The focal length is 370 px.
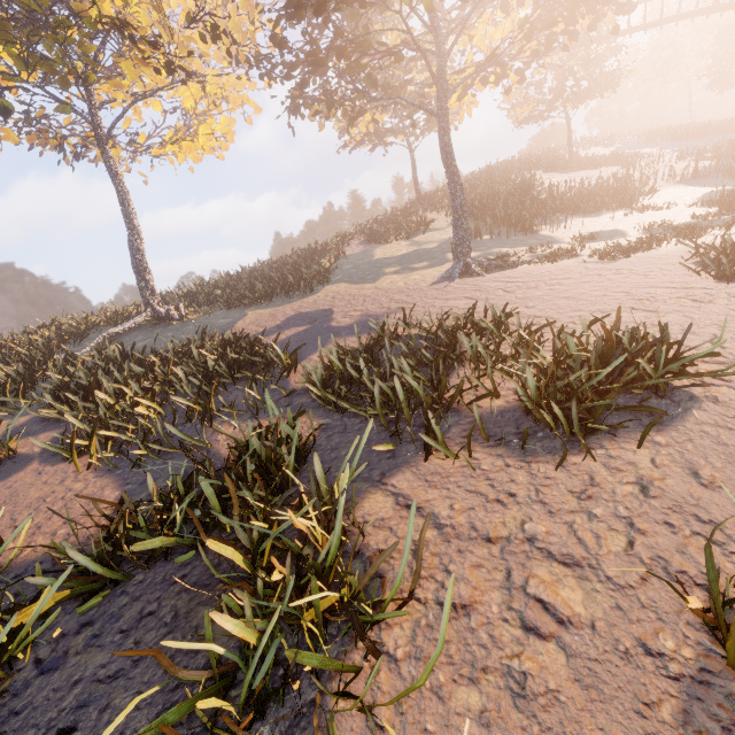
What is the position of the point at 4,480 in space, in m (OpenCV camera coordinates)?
(-6.96, 2.17, 7.04)

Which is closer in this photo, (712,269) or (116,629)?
(116,629)

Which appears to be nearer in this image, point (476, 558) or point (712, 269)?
point (476, 558)

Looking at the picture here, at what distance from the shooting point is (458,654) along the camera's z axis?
9.77ft

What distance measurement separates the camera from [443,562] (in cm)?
369

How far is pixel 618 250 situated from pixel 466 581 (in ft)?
49.3

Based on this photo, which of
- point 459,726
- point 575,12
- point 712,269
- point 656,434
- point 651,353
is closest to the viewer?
point 459,726

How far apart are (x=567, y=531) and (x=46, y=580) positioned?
5433 mm

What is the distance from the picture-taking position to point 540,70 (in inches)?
1143

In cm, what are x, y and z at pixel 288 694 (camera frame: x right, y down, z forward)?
(-62, 257, 289)

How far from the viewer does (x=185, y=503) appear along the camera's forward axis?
169 inches

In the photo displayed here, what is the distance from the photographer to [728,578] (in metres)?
3.27

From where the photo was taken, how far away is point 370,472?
5.17 metres

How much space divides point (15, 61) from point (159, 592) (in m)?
18.0

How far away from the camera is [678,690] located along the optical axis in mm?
2648

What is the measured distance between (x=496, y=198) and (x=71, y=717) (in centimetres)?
3094

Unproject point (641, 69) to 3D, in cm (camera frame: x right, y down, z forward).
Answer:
(3657, -3979, 4906)

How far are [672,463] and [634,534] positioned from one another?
1.32 metres

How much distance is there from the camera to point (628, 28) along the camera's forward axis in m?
25.4

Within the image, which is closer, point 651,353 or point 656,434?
point 656,434

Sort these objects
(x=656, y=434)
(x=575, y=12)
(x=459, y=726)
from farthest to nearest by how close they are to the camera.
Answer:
(x=575, y=12)
(x=656, y=434)
(x=459, y=726)

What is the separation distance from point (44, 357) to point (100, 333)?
4707 millimetres

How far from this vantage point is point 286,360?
33.6ft
